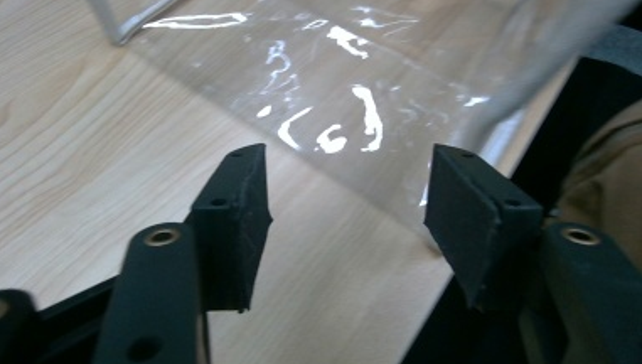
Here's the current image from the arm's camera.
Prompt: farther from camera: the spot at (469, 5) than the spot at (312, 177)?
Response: Yes

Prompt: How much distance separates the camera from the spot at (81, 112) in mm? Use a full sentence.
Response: The camera is separated from the spot at (81, 112) by 217 millimeters.

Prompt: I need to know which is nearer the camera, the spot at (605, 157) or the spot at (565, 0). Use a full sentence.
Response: Of the spot at (565, 0) and the spot at (605, 157), the one nearer the lens is the spot at (605, 157).

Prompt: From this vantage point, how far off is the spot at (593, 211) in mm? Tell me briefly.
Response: The depth of the spot at (593, 211) is 190 millimeters.

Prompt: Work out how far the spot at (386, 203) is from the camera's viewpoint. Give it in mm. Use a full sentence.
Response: The z-distance from the camera to the spot at (386, 203) is 188 millimeters.

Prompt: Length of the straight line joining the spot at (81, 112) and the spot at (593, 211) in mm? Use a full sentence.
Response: The Euclidean distance from the spot at (81, 112) to the spot at (593, 211) measures 292 millimeters.

